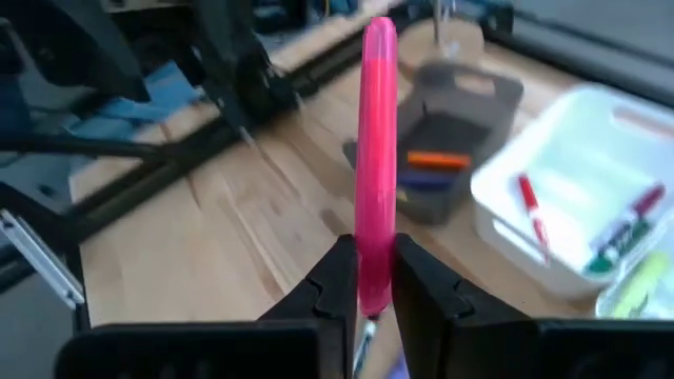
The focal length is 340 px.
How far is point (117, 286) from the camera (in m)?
0.462
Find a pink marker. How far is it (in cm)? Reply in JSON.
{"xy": [377, 126], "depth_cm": 9.5}
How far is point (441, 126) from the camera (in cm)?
48.8
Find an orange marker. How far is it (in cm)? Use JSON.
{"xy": [419, 158], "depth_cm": 45.1}
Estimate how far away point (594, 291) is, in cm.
27.5
